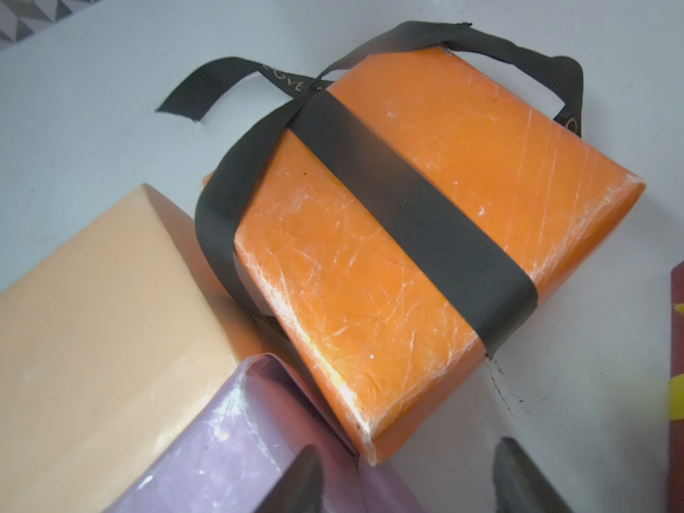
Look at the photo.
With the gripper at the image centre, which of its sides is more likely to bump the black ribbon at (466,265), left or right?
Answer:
right
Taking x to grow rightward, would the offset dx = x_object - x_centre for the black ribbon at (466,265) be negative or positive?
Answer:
positive
